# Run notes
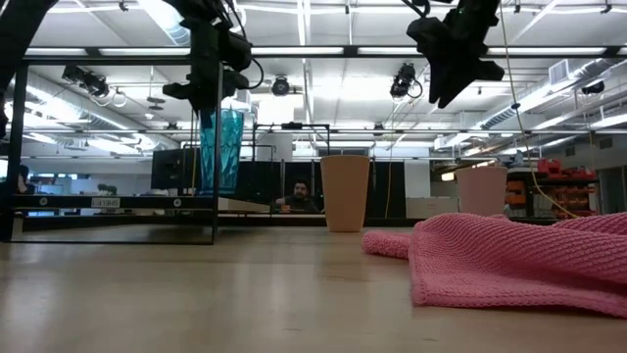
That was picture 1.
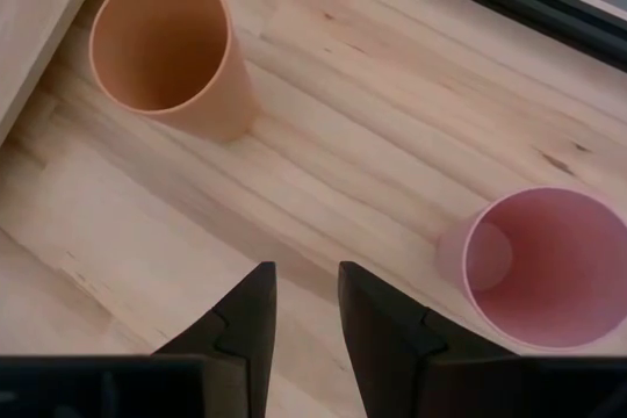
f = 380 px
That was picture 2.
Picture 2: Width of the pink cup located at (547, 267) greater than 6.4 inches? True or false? false
